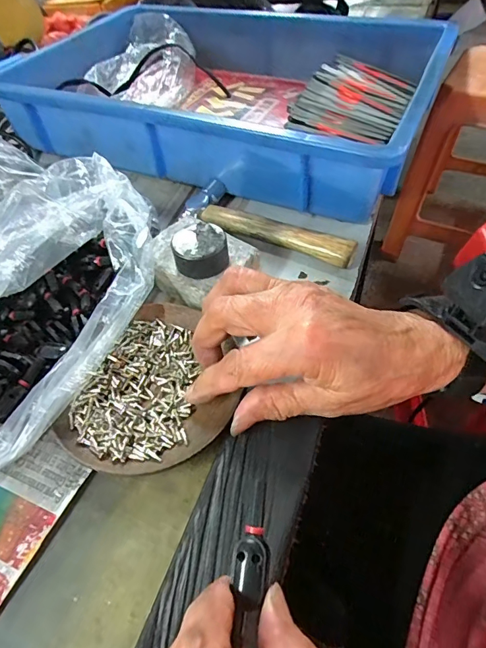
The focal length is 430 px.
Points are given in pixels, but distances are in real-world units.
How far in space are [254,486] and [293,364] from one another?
0.07 meters

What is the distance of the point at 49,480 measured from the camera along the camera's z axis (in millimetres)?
236

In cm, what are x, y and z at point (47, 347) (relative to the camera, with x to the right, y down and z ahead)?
(-13.0, 1.6, 28.3)

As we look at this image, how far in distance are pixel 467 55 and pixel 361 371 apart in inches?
46.80

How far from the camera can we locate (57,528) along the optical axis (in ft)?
0.73

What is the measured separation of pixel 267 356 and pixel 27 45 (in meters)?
0.61

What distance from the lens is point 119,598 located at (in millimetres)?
203

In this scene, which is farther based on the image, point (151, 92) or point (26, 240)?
point (151, 92)

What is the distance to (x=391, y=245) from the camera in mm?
1246

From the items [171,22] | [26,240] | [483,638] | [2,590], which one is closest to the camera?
[2,590]

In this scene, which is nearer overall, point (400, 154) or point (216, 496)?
point (216, 496)

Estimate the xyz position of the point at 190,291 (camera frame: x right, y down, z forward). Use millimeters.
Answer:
(-37, -23, 295)

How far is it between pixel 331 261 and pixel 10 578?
276 mm

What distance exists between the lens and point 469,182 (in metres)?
1.39

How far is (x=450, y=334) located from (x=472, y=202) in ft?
4.74

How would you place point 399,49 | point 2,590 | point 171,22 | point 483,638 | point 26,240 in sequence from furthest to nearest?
point 171,22, point 399,49, point 26,240, point 483,638, point 2,590

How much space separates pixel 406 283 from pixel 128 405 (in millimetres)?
1140

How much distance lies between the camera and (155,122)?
0.36 meters

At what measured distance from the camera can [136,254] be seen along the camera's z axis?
294mm

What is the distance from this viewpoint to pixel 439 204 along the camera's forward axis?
58.53 inches

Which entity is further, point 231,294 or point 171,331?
point 171,331

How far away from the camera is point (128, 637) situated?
7.61 inches

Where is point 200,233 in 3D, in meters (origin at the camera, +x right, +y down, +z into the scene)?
(-0.029, -0.062, 0.292)
